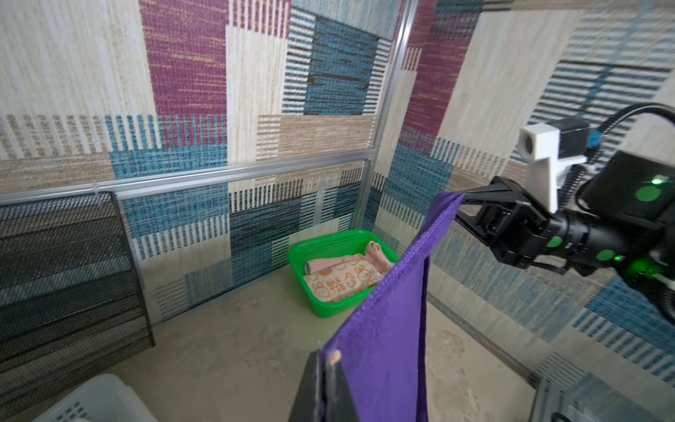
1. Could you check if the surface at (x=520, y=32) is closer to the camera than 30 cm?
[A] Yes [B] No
B
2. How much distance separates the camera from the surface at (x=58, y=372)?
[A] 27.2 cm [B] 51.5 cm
B
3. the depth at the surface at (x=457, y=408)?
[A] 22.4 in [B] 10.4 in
A
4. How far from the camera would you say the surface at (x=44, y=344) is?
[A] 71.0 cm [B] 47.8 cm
B
